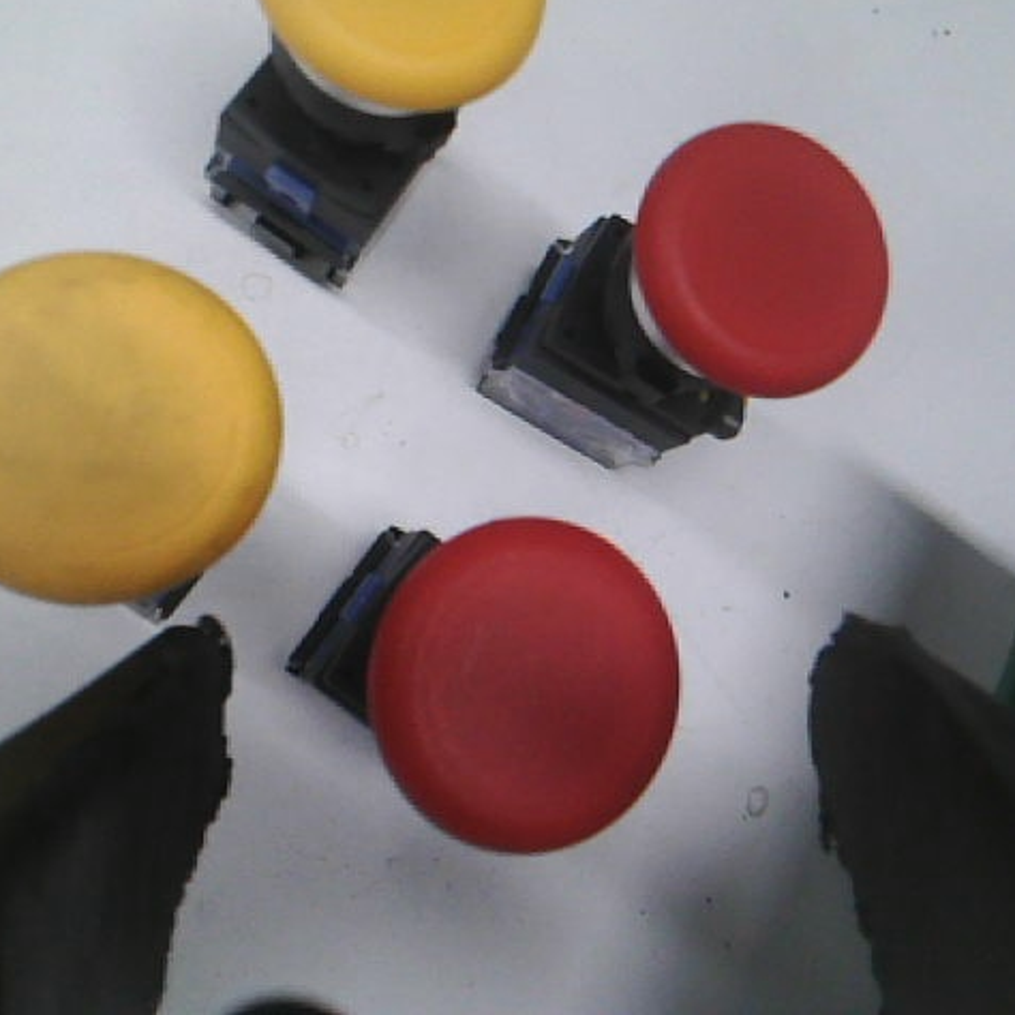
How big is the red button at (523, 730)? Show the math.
True size ~ 3.8 cm
Opposite edges: (523, 519), (523, 851)
Size in the image = 851 - 519 = 332 px
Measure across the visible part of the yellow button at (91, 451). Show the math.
True size ~ 3.8 cm
Opposite edges: (91, 253), (91, 602)
Size in the image = 602 - 253 = 349 px
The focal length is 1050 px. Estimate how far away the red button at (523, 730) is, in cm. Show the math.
Distance = focal length * true size / size in the image = 1050 * 3.8 / 332 = 12.0 cm
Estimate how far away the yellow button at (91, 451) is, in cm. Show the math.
Distance = focal length * true size / size in the image = 1050 * 3.8 / 349 = 11.4 cm
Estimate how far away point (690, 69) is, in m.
0.23
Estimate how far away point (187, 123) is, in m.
0.20
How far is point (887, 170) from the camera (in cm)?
24.6
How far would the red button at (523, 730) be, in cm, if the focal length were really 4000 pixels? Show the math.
Distance = focal length * true size / size in the image = 4000 * 3.8 / 332 = 45.8 cm
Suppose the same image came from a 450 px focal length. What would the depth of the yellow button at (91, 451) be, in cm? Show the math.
Distance = focal length * true size / size in the image = 450 * 3.8 / 349 = 4.9 cm
